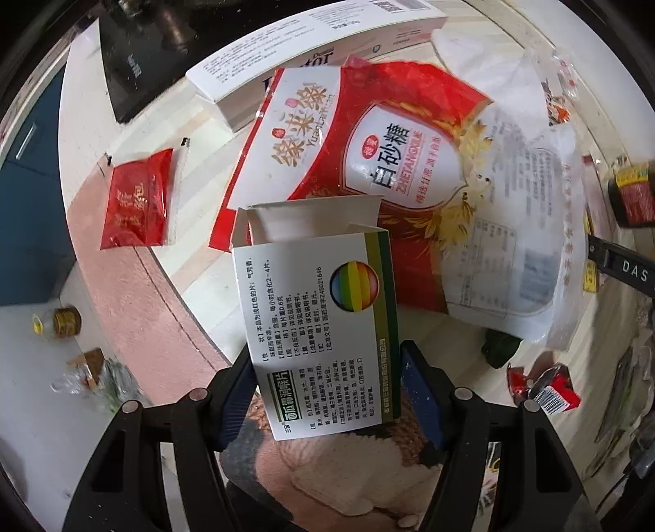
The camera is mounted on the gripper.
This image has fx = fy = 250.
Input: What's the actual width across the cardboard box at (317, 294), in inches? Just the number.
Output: 2.3
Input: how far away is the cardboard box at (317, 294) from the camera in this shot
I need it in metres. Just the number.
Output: 0.092
